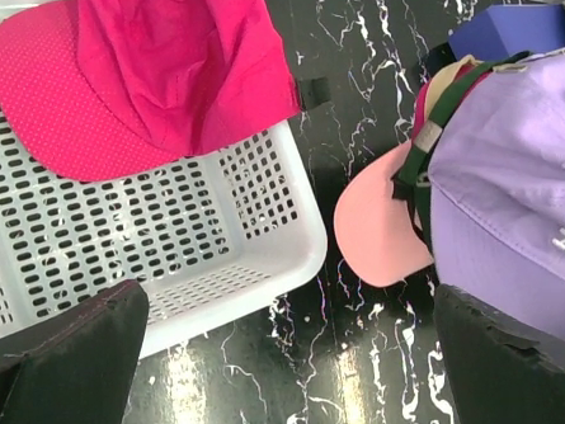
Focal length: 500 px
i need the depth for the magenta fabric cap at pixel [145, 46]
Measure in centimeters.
Maybe 43.0 cm.
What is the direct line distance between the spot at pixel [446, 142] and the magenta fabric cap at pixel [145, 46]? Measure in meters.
0.263 m or so.
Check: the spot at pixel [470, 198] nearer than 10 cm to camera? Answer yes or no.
no
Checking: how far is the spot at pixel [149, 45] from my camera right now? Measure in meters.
I'd say 0.429 m.
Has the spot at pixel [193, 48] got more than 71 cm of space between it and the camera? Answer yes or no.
no
